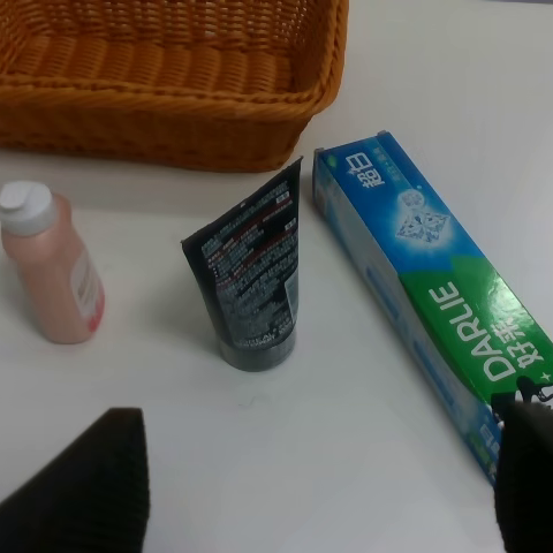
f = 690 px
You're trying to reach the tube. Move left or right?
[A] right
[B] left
B
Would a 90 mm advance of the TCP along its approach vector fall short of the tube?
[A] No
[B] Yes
B
